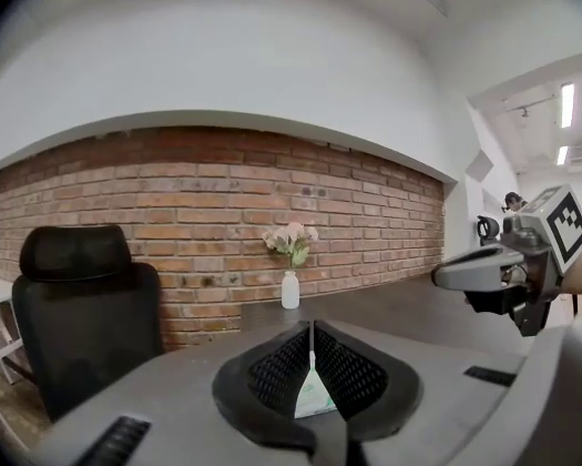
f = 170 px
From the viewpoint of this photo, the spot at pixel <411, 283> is 0.748 meters away.
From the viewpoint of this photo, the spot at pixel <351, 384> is 0.061 meters away.
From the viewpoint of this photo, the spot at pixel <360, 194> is 0.768 meters away.
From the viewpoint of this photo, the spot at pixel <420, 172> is 0.907 meters away.
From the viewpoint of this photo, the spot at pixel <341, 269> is 0.734 meters away.
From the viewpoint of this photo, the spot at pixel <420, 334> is 0.329 meters away.
